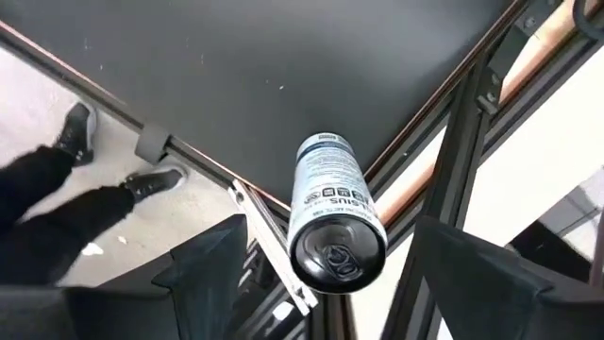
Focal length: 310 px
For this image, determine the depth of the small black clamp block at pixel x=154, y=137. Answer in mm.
309 mm
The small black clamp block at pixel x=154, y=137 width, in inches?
1.1 in
